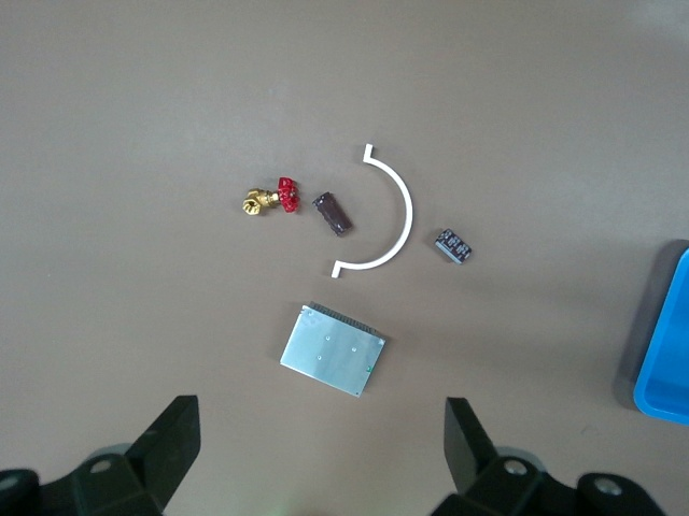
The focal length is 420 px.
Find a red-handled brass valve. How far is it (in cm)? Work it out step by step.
Pixel: (256, 199)
Endpoints: (247, 197), (298, 194)
Apparent size = √((298 − 247)² + (197 − 194)²) = 51 px
Real size ≈ 7.4 cm
Depth = focal length × real size ÷ apparent size = 420 × 7.4 ÷ 51 = 60.9 cm
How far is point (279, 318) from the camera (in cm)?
65.2
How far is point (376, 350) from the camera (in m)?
0.61
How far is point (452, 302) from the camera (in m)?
0.63
